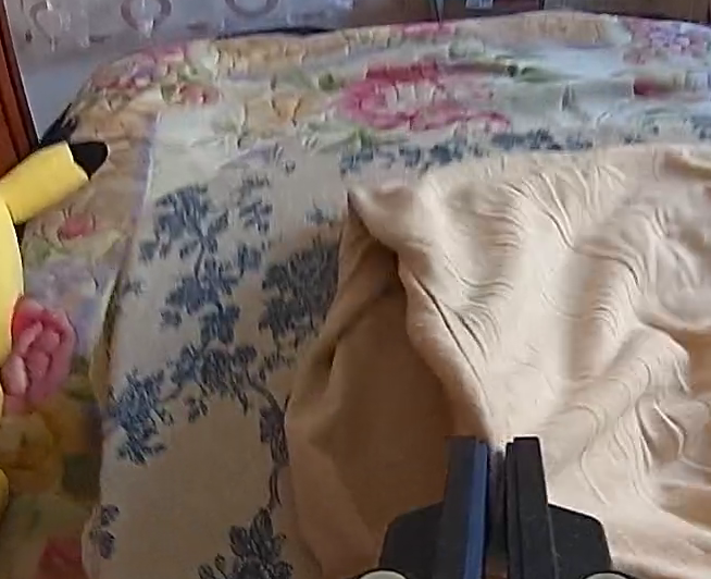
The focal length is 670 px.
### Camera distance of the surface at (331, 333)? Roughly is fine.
Roughly 250 mm from the viewpoint.

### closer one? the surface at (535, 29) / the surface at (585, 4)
The nearer one is the surface at (535, 29).

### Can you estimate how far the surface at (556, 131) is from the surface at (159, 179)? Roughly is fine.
About 609 mm apart.

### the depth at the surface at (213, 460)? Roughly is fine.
The camera is 225 mm from the surface at (213, 460).

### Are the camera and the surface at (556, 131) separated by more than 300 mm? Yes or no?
Yes.

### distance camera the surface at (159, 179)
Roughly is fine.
The camera is 856 mm from the surface at (159, 179).

